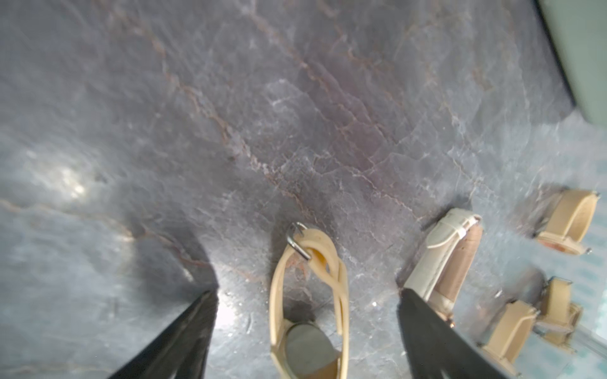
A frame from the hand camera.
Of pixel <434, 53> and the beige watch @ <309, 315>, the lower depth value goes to pixel <434, 53>.
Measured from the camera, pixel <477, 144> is six inches away.
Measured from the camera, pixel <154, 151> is three inches away.
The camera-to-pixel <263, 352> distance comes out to five inches.
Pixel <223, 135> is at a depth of three inches.
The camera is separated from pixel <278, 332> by four inches.
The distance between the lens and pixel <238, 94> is three inches.
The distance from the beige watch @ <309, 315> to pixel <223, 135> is five inches.
